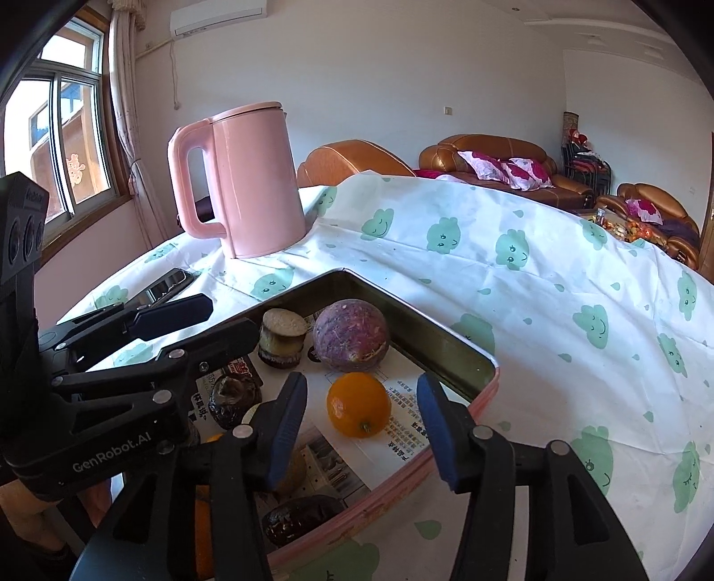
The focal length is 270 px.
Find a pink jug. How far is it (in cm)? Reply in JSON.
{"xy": [256, 204], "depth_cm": 33.2}
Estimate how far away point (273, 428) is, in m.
0.076
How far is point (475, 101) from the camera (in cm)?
217.1
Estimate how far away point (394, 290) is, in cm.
25.5
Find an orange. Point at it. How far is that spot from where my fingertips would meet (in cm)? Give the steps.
Where the fingertips would meet: at (362, 383), depth ≈ 12.9 cm
Orange: at (358, 402), depth ≈ 13.5 cm
Forward = object depth - fingertip depth = 13.5 - 12.9 = 0.6 cm
Right of the fingertips ≈ -0.2 cm
Down from the fingertips ≈ 1.2 cm
Distance = √(forward² + right² + down²) = √(0.6² + (-0.2)² + 1.2²) = 1.4 cm
